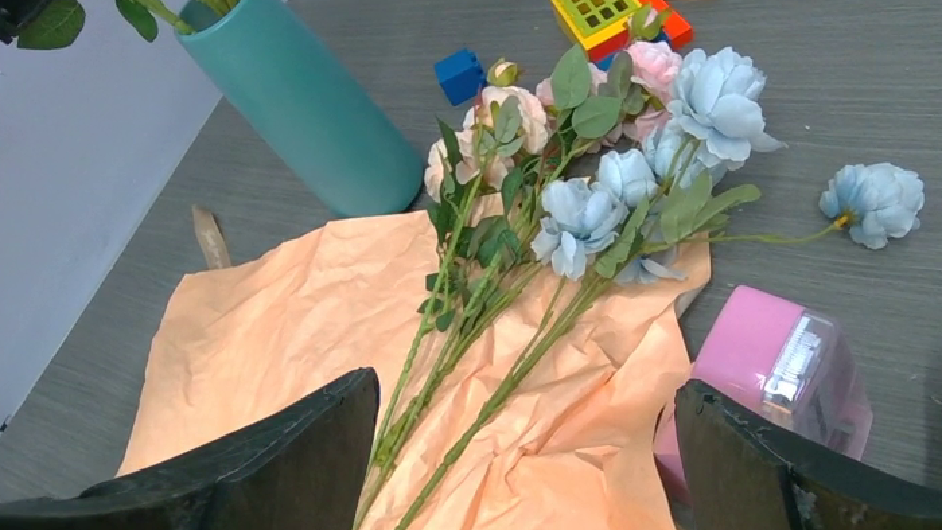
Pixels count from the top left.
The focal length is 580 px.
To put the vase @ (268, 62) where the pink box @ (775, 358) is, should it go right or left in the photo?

Right

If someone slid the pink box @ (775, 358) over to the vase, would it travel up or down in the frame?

Up

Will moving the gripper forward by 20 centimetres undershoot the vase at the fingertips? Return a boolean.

True

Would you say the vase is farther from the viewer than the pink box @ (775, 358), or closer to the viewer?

Farther

